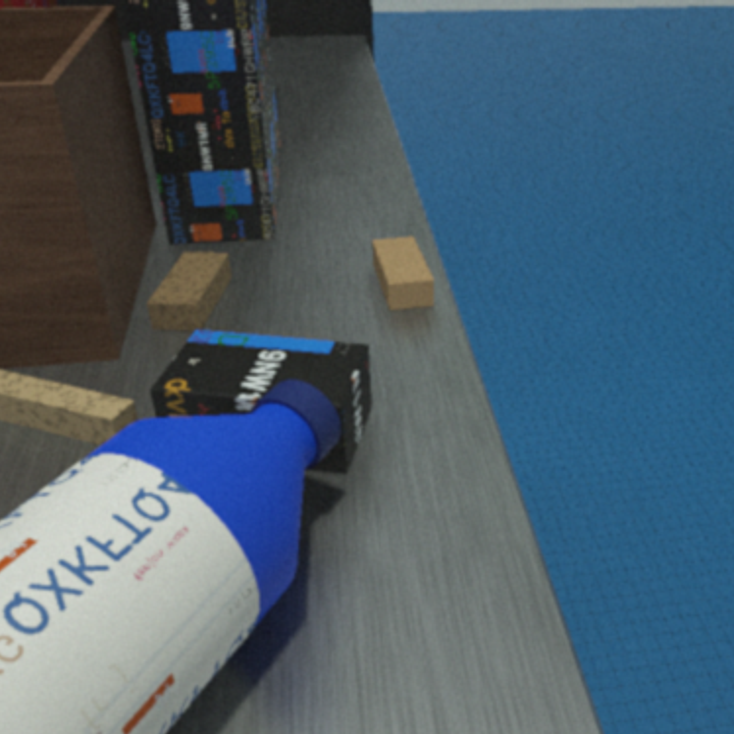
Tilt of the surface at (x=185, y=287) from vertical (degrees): 90 deg
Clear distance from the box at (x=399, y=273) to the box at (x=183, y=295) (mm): 79 mm
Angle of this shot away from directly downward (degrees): 57 deg
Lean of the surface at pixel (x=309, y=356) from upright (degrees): 90 deg
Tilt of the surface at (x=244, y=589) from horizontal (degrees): 81 deg
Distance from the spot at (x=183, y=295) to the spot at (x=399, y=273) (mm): 108 mm
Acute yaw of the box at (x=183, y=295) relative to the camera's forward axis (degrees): 9 deg
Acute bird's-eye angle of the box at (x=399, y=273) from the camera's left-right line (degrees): 82 deg
